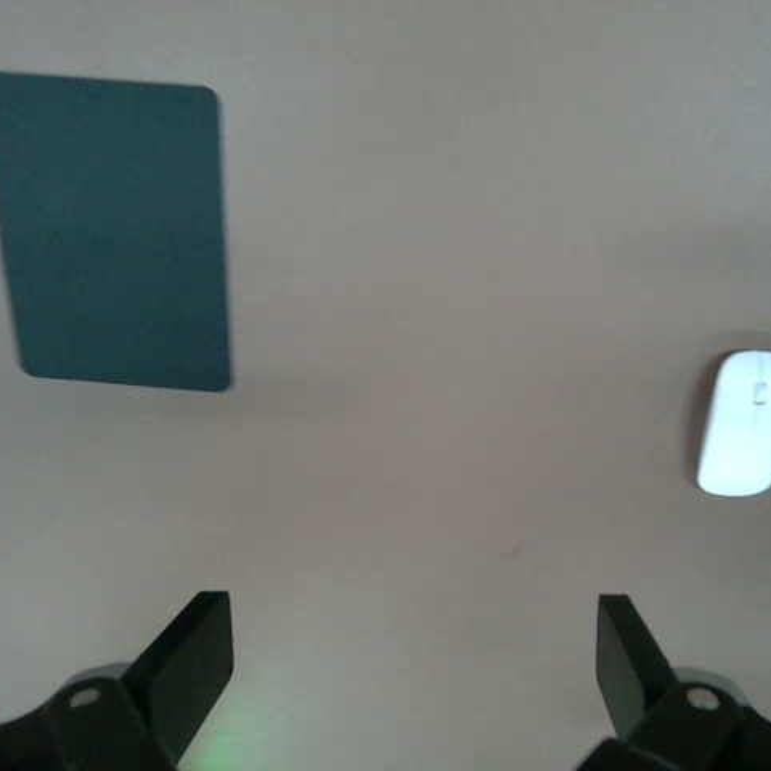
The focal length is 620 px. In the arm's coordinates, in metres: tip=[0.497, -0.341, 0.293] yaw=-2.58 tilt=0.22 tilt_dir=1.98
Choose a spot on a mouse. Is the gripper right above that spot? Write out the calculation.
Mouse: pixel (754, 408)
Spot straight below the gripper: (452, 353)
Error right in the picture ≈ 0.210 m
Error up in the picture ≈ -0.036 m
Picture right, in the arm's axes = (cos(yaw), sin(yaw)) = (cos(-2.58), sin(-2.58)) = (-0.846, -0.533)
Picture up, in the arm's axes = (-sin(yaw), cos(yaw)) = (0.533, -0.846)
Move = error right × picture right + error up × picture up = 0.210 × (-0.846, -0.533) + (-0.036) × (0.533, -0.846) = (-0.197, -0.081) m
Target = tip + move = (0.497, -0.341) + (-0.197, -0.081) = (0.300, -0.422) m
Length of the move = √((-0.197)² + (-0.081)²) = 0.213 m
Lined up (within 0.02 m)? 0.213 ≥ 0.02, so no
